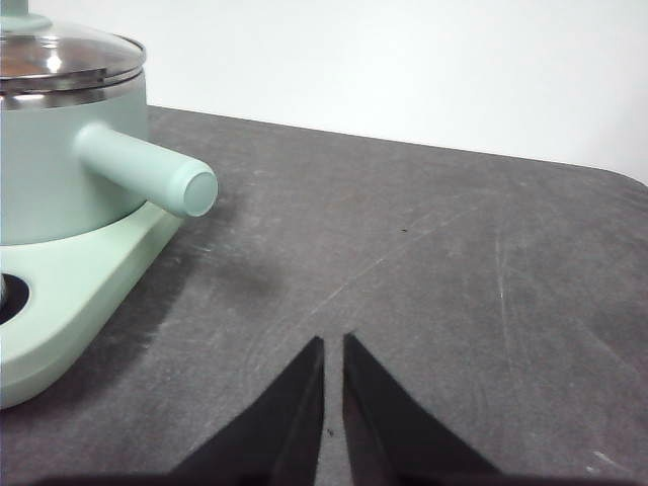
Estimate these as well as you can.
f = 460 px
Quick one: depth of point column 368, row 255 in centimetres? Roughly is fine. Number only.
41
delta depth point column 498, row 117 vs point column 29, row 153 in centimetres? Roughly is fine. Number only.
44
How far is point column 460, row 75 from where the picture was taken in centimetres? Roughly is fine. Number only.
67
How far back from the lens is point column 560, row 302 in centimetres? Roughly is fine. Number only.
39
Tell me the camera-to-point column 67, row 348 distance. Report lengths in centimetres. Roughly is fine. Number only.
23
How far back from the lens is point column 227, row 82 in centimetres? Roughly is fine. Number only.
69
